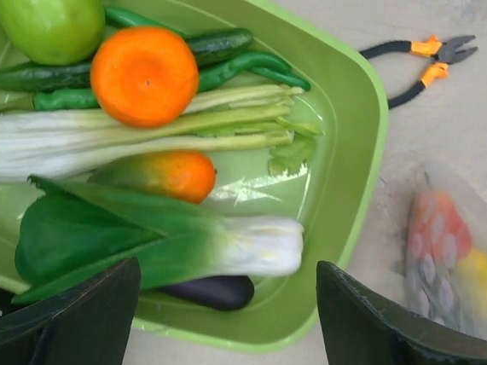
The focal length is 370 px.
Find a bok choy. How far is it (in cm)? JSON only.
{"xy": [93, 225], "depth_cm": 24.0}
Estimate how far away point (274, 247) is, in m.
0.330
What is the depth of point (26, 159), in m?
0.304
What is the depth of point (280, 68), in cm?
35.0
